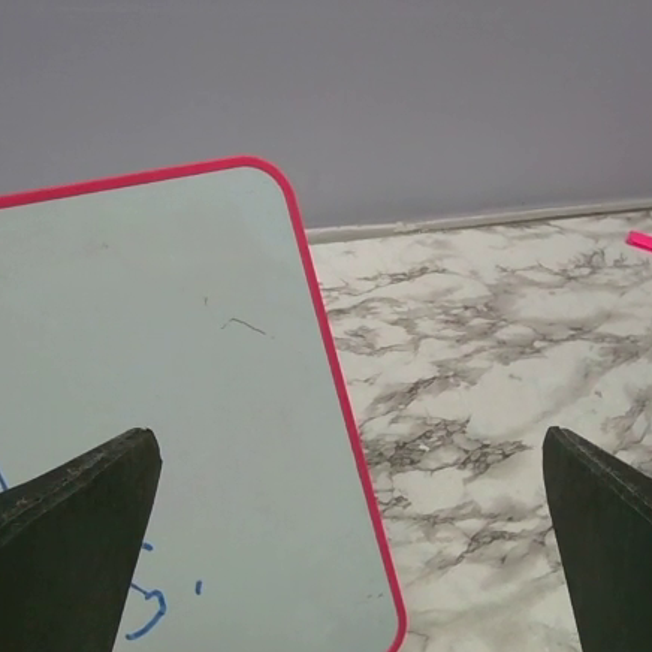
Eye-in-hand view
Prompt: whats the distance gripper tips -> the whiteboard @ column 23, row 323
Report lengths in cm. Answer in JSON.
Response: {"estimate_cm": 21.6}

